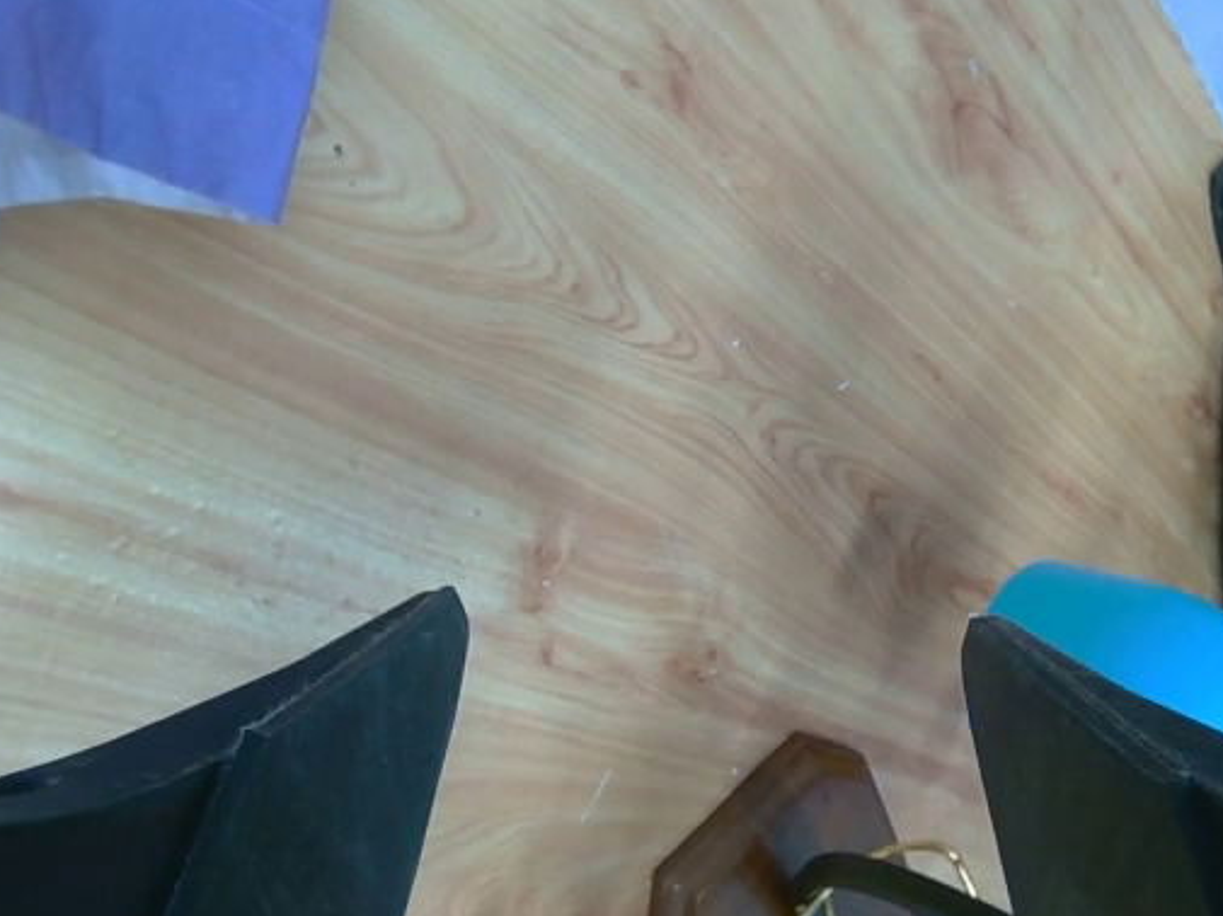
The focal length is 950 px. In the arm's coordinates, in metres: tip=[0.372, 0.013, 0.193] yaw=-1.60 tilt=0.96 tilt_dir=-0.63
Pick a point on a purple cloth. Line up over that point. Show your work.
Purple cloth: pixel (151, 37)
Where the gripper would land: (345, 500)
Gap right in the picture ≈ -0.052 m
Gap up in the picture ≈ 0.114 m
Picture right, in the arm's axes = (cos(yaw), sin(yaw)) = (cos(-1.60), sin(-1.60)) = (-0.029, -1.000)
Picture up, in the arm's axes = (-sin(yaw), cos(yaw)) = (1.000, -0.029)
Move = gap right * picture right + gap up * picture up = -0.052 * (-0.029, -1.000) + 0.114 * (1.000, -0.029) = (0.116, 0.049) m
Goal = tip + move = (0.372, 0.013) + (0.116, 0.049) = (0.488, 0.062) m
Length of the move = sqrt(0.116^2 + 0.049^2) = 0.126 m
Already lined up (within 0.02 m)? 0.126 >= 0.02, so no
